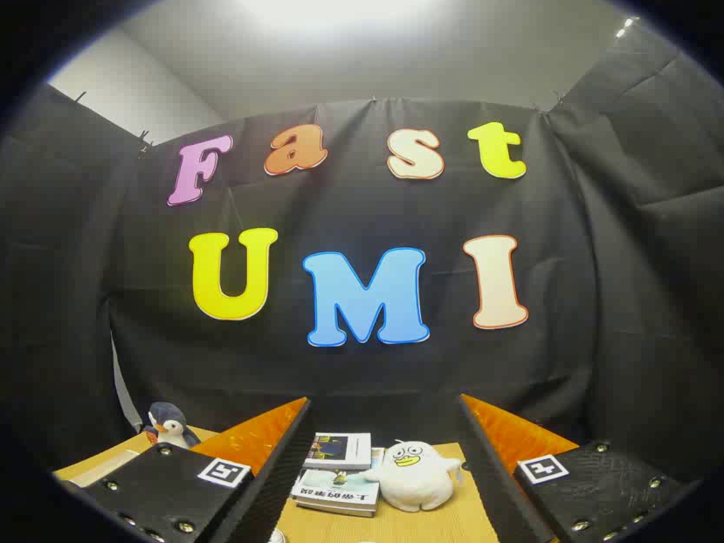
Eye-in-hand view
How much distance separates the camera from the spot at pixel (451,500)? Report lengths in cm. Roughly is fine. 37 cm or so.
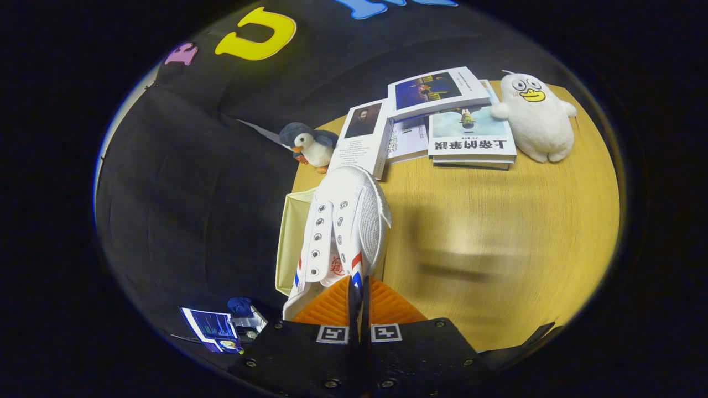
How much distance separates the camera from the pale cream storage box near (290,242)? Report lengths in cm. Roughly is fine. 40 cm or so.
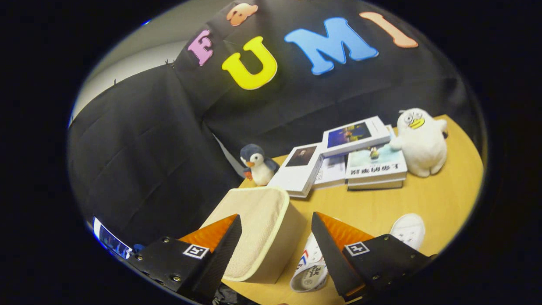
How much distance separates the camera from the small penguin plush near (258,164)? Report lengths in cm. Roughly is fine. 58 cm or so.
